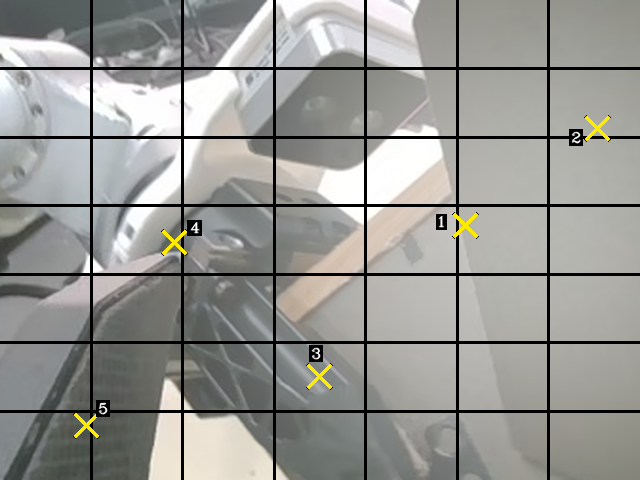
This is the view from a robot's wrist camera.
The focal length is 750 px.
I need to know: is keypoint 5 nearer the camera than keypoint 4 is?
yes
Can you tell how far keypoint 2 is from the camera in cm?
approx. 8.6 cm
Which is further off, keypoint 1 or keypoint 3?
keypoint 3
